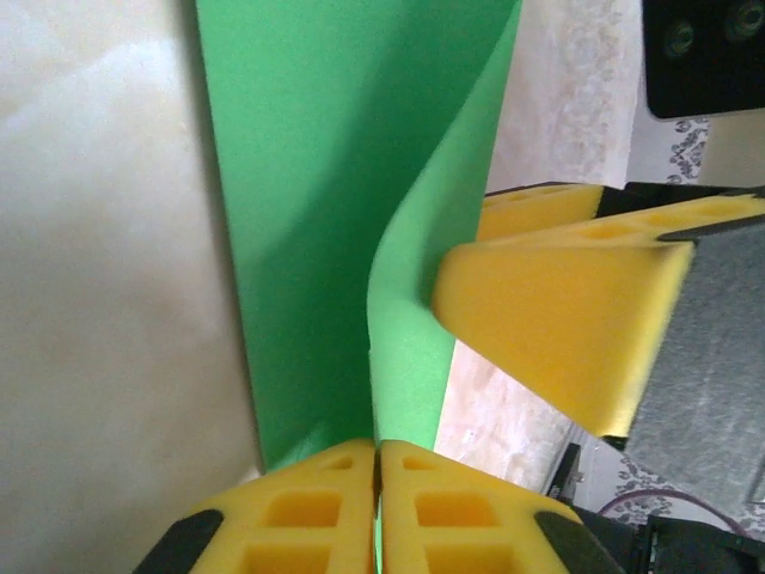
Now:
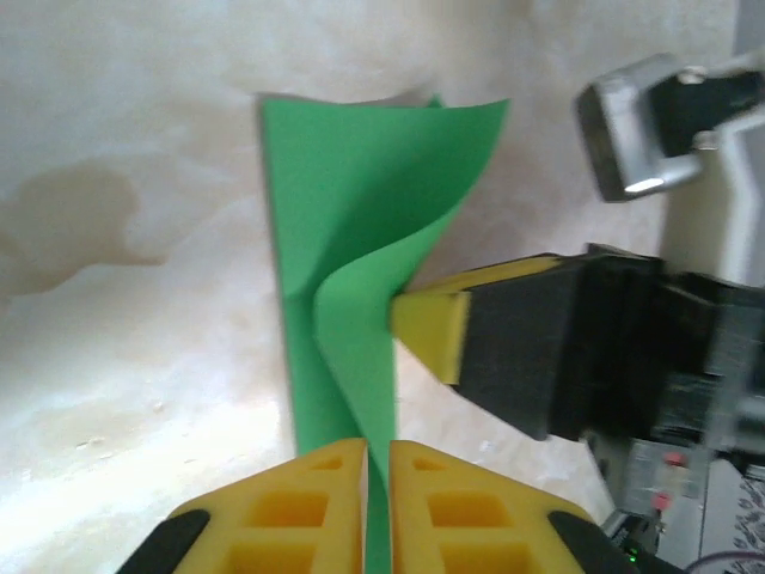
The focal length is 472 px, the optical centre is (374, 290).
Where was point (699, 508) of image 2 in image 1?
[594, 450]
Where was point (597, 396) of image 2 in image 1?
hidden
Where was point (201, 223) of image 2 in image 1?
[65, 81]
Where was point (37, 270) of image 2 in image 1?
out of view
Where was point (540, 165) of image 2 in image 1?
[529, 86]
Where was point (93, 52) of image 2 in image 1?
out of view
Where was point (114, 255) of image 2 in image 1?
out of view
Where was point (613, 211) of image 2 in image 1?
[573, 154]
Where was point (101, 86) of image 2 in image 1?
out of view
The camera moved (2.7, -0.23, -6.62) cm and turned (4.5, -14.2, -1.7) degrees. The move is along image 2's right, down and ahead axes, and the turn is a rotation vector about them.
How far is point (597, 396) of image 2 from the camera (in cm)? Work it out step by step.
In image 1: hidden, so can't triangulate
Depth by eye ~ 15.2 cm
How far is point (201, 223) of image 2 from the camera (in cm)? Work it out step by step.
In image 1: (65, 81)
Lens distortion: small
Corrected for the turn = (65, 81) rotated by (-4.5, 14.2, 1.7) degrees = (222, 138)
Parallax in y = 138 - 223 = -85 px
Pixels from centre = 138 - 290 = -152 px
Depth = (focal length * move down - pixels from centre * move ahead) / parallax = (472 * (-0.23) - (-152) * (-6.62)) / (-85) = (-108.56 - 1006.24) / (-85) = -1114.8 / (-85) = 13.1 cm
